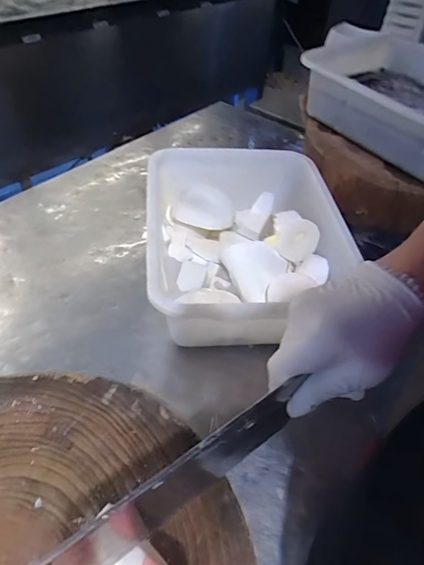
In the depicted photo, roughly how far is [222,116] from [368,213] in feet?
1.603

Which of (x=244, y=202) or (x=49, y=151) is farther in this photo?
(x=49, y=151)

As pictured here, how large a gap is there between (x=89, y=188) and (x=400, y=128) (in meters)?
0.604

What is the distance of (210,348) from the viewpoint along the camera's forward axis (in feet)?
1.987

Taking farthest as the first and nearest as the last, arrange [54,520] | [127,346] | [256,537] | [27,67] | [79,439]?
[27,67] > [127,346] > [256,537] > [79,439] > [54,520]

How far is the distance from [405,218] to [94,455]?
68.8cm

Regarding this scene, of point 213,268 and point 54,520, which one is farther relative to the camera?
point 213,268

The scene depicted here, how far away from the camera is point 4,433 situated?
401 millimetres

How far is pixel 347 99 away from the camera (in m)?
0.766

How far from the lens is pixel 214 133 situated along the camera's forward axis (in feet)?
3.396

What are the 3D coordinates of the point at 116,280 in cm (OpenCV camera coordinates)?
(-16.2, -0.4, 69.8)

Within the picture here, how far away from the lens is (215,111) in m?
1.084

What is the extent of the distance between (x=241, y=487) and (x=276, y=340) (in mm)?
205

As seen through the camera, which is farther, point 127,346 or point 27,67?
point 27,67

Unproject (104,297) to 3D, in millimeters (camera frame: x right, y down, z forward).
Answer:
(-177, 25, 673)

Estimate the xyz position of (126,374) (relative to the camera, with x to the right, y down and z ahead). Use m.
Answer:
(-0.120, 0.129, 0.576)

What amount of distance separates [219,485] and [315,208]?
47.3 centimetres

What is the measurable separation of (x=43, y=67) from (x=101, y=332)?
893 millimetres

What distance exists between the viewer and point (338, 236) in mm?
621

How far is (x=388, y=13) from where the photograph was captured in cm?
147.2

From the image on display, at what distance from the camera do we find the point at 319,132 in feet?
2.770

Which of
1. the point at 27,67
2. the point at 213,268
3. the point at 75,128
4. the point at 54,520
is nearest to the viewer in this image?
the point at 54,520

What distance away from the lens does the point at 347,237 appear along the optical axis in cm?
60.3
